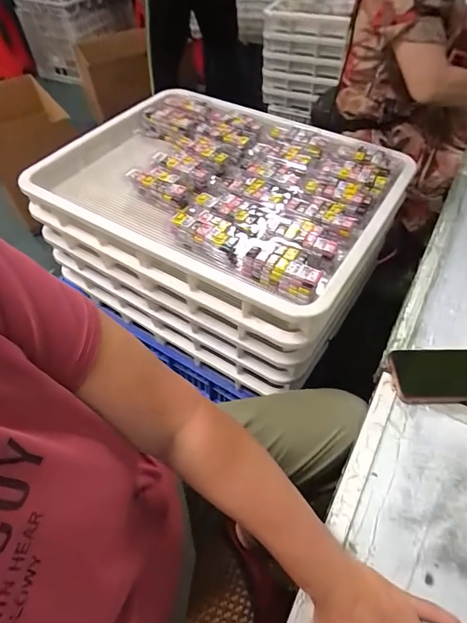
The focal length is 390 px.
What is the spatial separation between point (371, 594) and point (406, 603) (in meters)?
0.045

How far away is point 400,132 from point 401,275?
0.567m

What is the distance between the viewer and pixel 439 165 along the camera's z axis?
0.917 metres

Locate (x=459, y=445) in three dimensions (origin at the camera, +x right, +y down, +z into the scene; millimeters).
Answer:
(287, 170, 493)

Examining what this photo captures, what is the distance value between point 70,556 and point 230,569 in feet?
1.330

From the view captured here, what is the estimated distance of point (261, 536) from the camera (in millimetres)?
355

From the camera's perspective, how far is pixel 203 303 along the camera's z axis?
62.1 centimetres

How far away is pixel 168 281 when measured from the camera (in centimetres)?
65.1

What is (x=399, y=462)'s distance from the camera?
48.4 centimetres

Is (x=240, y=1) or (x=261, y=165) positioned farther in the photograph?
(x=240, y=1)

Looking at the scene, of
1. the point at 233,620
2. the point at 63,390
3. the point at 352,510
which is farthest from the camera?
the point at 233,620

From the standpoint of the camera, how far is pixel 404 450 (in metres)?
0.494

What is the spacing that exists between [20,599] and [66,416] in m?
0.096

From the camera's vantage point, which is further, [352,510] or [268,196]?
[268,196]

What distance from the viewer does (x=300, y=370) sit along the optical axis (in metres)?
0.656

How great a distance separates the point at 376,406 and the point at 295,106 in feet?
3.974

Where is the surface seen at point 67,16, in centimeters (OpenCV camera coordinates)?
(-91.3, -161.9, 213.6)

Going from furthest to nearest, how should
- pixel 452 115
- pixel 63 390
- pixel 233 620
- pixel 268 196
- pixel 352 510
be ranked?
pixel 452 115 > pixel 268 196 > pixel 233 620 > pixel 352 510 > pixel 63 390

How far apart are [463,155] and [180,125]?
0.652m

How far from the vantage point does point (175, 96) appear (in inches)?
35.40

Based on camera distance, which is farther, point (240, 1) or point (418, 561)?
point (240, 1)

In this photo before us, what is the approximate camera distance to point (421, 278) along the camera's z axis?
657mm

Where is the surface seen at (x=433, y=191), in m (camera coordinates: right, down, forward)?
(0.501, -0.301, 0.976)
